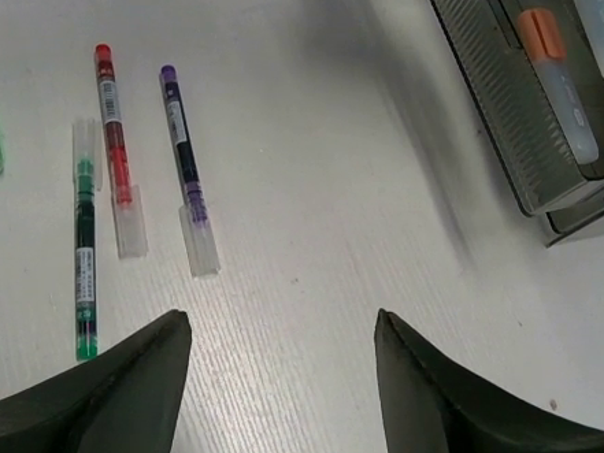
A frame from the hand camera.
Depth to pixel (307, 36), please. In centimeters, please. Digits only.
41.0
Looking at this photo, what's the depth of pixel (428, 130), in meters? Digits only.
0.407
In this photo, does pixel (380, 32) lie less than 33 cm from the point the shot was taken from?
No.
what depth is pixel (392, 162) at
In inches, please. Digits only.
15.1
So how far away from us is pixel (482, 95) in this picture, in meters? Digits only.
0.341
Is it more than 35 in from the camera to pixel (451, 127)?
No.
